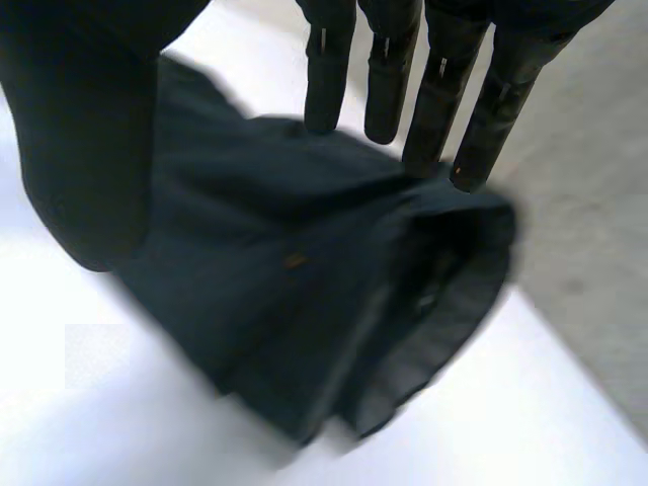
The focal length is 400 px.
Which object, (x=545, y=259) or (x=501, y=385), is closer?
(x=501, y=385)

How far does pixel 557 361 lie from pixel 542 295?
0.11 metres

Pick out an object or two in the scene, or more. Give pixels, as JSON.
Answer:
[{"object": "shorts", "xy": [303, 253]}]

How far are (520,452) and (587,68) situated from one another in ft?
1.77

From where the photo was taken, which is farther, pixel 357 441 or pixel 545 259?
pixel 545 259

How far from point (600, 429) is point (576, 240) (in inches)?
10.39

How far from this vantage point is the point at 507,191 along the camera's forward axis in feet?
2.21

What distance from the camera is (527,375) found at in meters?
0.50

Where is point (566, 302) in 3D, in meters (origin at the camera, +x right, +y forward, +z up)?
(0.383, 0.616, -0.097)

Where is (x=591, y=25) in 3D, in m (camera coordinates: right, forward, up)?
(0.397, 0.579, 0.313)

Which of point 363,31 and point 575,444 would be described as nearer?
point 575,444

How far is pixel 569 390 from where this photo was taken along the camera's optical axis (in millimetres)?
539

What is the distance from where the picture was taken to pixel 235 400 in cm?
27.0

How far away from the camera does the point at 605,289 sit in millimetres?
580

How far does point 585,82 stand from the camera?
1.924 ft

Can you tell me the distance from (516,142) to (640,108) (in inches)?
6.40

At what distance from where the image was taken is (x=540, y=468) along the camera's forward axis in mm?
392

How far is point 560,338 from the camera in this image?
62.2cm
